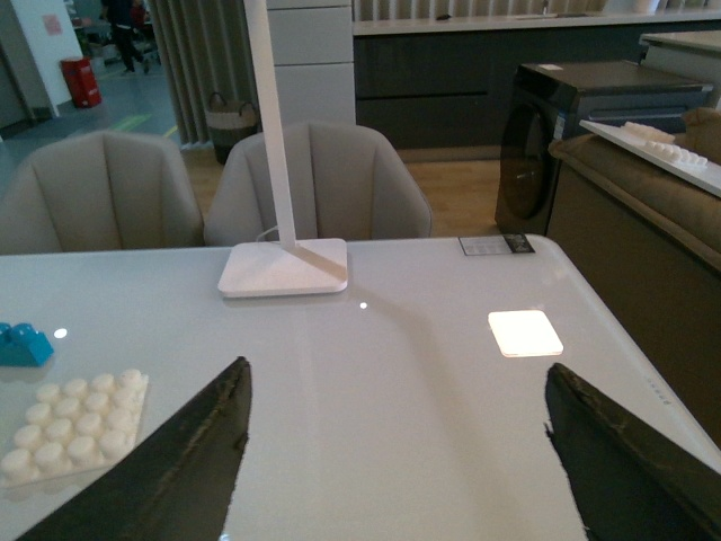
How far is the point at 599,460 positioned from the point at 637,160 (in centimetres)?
156.6

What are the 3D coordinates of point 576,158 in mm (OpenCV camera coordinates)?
(784, -427, 1621)

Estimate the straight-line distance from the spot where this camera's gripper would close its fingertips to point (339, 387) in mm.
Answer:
494

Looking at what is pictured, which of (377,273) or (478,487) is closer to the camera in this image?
(478,487)

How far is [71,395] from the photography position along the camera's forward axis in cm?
53.1

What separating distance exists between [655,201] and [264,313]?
1.12m

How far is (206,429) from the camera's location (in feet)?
0.25

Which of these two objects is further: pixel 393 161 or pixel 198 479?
pixel 393 161

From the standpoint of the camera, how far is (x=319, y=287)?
2.449 feet

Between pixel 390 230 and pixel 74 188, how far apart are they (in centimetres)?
72.7

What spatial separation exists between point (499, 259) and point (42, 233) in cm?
99.4

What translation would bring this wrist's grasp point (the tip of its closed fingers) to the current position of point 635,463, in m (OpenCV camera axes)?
(0.036, 0.008, -0.029)

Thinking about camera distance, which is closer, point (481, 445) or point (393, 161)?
point (481, 445)

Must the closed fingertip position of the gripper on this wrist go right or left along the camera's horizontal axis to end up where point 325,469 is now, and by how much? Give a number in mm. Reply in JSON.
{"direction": "left", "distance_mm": 46}

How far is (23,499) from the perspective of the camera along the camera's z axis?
444 mm

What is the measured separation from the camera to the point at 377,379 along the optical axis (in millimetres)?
589

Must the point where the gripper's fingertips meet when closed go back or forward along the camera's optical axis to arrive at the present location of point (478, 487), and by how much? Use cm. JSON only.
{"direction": "forward", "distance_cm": 35.9}

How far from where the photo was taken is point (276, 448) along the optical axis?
50.0cm

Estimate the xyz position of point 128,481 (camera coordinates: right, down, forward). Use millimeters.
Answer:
(-33, 30, 64)

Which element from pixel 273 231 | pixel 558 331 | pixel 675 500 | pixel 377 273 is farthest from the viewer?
pixel 273 231

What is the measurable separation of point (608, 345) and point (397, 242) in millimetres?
418

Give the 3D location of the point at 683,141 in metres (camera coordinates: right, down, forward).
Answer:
(1.134, -0.472, 1.561)

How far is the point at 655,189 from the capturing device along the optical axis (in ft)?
4.04

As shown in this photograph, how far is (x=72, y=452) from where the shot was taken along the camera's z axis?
46.4 cm

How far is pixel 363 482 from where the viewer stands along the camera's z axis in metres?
0.47

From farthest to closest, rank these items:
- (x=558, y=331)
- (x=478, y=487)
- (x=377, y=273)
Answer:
(x=377, y=273) > (x=558, y=331) > (x=478, y=487)

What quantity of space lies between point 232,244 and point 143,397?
0.45 m
